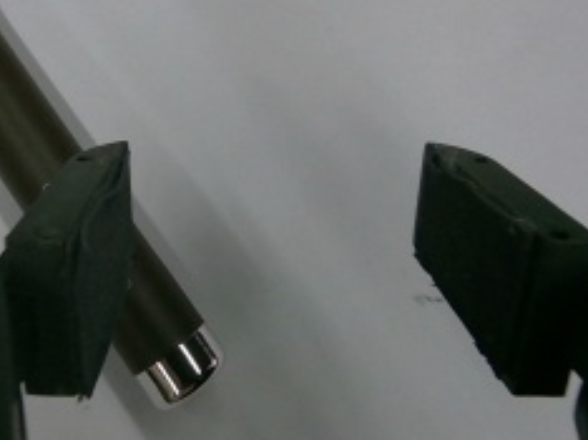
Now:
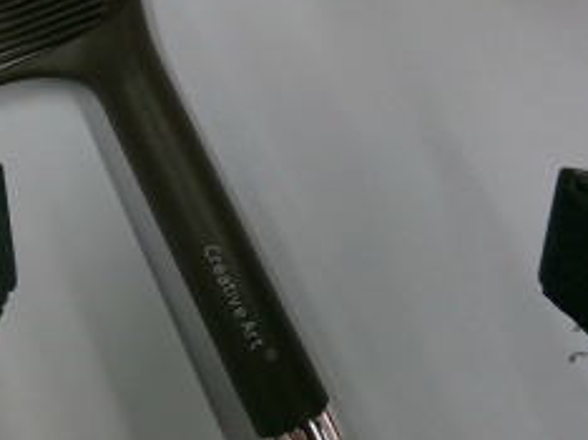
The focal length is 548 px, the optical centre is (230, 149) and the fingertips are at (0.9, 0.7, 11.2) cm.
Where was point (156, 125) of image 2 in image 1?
out of view
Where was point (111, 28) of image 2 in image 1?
out of view
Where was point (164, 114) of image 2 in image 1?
out of view
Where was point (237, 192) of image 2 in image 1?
[92, 133]
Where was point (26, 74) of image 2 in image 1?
out of view
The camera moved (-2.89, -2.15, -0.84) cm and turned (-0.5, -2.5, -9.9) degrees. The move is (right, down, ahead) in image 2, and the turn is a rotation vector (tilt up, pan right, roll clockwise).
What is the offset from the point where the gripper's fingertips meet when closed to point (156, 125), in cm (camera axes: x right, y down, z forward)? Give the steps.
Match in image 1: out of view, so can't triangulate
Depth ≈ 13.3 cm
Right of the camera = (x − centre x) × depth / focal length = (156 − 230) × 13.3 / 548 = -1.8 cm
Down from the camera = (y − centre y) × depth / focal length = (125 − 149) × 13.3 / 548 = -0.6 cm
From the fingertips = (right, down, depth) − fingertips = (-1.8, -0.6, 13.3) − (0.9, 0.7, 11.2) = (-2.7, -1.3, 2.1) cm
Would closing now pinch that exact spot? no
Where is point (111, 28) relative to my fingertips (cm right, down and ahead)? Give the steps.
Match in image 1: out of view, so can't triangulate
Depth ≈ 13.8 cm
Right of the camera = (x − centre x) × depth / focal length = (111 − 230) × 13.8 / 548 = -3.0 cm
Down from the camera = (y − centre y) × depth / focal length = (28 − 149) × 13.8 / 548 = -3.0 cm
From the fingertips = (right, down, depth) − fingertips = (-3.0, -3.0, 13.8) − (0.9, 0.7, 11.2) = (-3.9, -3.7, 2.6) cm
Would closing now pinch that exact spot? no
